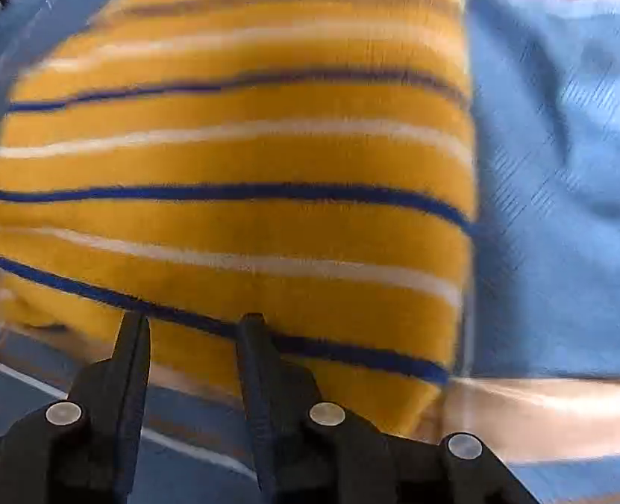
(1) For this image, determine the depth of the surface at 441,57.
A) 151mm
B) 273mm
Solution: A)
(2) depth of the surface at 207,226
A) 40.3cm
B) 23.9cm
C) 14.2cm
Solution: C)
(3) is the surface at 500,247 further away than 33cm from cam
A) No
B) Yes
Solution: A)
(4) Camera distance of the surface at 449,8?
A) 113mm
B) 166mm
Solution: B)
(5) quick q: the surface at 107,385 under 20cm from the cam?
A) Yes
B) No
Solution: A)
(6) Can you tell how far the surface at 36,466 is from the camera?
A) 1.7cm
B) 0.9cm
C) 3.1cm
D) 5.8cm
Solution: D)
